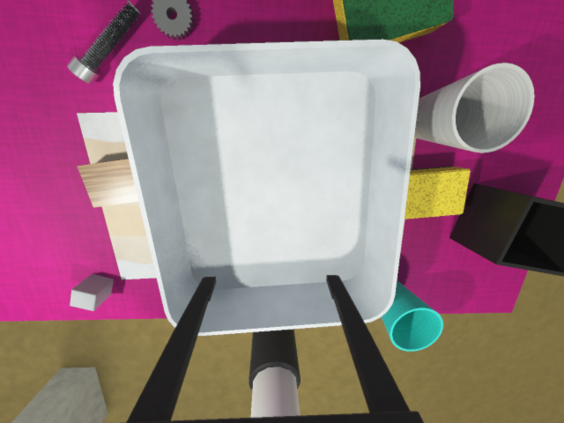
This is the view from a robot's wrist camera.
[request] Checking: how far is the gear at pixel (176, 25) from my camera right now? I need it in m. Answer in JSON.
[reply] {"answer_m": 0.256}
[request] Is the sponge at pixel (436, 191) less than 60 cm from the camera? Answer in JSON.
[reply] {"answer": true}
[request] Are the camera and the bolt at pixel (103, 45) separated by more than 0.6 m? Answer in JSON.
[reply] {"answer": false}
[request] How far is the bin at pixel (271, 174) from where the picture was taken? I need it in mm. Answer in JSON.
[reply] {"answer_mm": 317}
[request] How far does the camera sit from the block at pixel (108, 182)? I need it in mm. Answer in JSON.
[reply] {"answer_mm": 282}
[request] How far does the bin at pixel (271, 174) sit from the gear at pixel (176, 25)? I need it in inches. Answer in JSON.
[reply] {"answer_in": 7.6}
